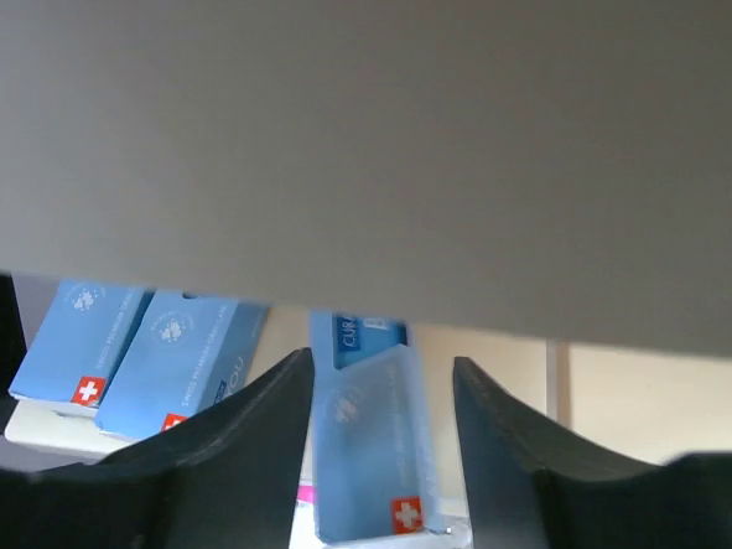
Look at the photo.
**Question:** Exercise: find the lateral displacement from the fingertips to the blue toothpaste box at (x=69, y=364).
**Answer:** 0.118 meters left

**Question:** Compute the distance between the fingertips and the light-blue box at (x=375, y=483).
**Answer:** roughly 0.040 meters

**Question:** How far is the blue toothpaste box at (x=69, y=364) from me, looking through this camera?
**Answer:** roughly 0.180 meters

